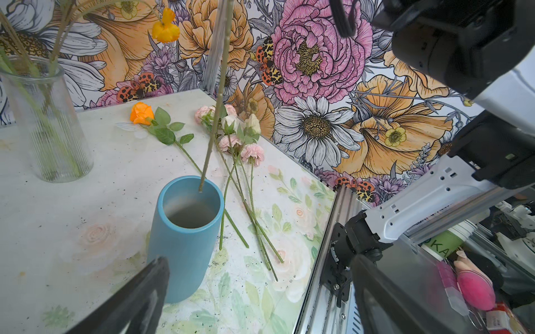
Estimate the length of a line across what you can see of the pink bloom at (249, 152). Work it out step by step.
Real size ≈ 7.4 cm
Edges: (242, 149), (264, 158)
Size in the image = √((264 − 242)² + (158 − 149)²) = 24 px
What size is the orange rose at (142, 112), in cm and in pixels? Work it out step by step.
Real size ≈ 5.5 cm
Edges: (141, 123), (143, 103)
Size in the image = √((143 − 141)² + (123 − 103)²) = 20 px
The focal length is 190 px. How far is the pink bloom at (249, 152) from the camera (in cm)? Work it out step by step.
Depth = focal length × real size / size in the image = 190 × 7.4 / 24 = 58.6 cm
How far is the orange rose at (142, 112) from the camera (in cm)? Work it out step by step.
Depth = focal length × real size / size in the image = 190 × 5.5 / 20 = 52.2 cm
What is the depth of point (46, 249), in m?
0.299
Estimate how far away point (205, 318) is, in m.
0.316
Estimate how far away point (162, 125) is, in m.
0.553
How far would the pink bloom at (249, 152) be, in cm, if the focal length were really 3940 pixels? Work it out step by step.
Depth = focal length × real size / size in the image = 3940 × 7.4 / 24 = 1214.8 cm
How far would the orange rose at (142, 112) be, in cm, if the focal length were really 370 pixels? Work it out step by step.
Depth = focal length × real size / size in the image = 370 × 5.5 / 20 = 101.8 cm
